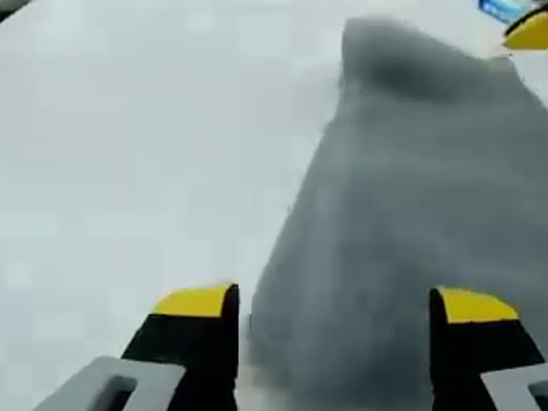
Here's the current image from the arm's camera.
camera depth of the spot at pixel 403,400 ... 0.116m
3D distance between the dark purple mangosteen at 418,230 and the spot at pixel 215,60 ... Not in this picture
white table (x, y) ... 76,128
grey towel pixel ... 447,192
